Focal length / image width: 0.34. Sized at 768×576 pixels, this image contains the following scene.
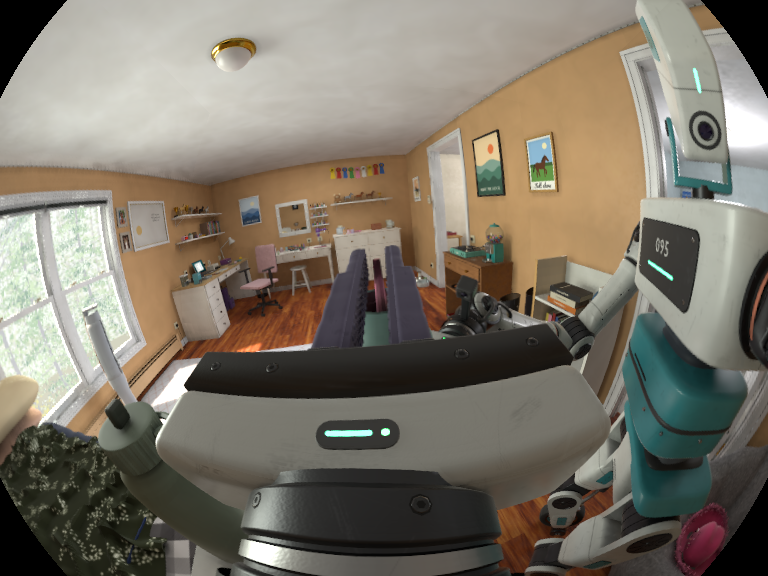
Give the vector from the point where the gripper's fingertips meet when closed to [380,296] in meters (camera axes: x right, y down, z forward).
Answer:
(0.003, 0.028, -0.002)

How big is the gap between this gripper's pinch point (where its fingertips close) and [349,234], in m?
4.12

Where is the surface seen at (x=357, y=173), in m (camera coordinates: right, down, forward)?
(-0.481, -2.079, 4.358)

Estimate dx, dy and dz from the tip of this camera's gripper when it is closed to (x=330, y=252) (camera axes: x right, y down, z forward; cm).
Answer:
(-88.9, -57.2, 402.1)

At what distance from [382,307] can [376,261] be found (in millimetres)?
37

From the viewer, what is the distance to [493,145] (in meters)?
1.89

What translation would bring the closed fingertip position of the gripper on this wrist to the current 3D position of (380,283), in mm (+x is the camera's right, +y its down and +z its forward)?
(3, 18, -3)

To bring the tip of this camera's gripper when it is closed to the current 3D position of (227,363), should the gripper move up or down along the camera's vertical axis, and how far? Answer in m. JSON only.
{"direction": "down", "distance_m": 0.048}

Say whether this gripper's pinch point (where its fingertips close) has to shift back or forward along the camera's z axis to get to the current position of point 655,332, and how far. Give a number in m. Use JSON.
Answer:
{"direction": "forward", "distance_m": 0.046}

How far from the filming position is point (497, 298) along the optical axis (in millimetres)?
2078

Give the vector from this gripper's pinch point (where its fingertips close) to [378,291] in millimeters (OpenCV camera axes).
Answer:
(1, 24, -2)

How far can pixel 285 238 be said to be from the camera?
445.0 centimetres

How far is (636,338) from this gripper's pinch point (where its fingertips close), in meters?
0.47

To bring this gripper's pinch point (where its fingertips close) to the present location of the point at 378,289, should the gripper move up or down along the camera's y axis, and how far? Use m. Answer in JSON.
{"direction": "down", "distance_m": 0.023}

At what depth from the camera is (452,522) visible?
0.096 ft

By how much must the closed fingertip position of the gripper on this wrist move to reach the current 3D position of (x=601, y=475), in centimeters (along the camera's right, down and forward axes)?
(57.9, 51.6, 16.6)

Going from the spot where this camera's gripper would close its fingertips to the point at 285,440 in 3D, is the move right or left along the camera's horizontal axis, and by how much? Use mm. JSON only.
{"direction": "left", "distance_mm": 17}

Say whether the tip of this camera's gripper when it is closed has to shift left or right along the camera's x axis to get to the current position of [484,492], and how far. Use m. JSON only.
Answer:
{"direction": "right", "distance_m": 0.027}
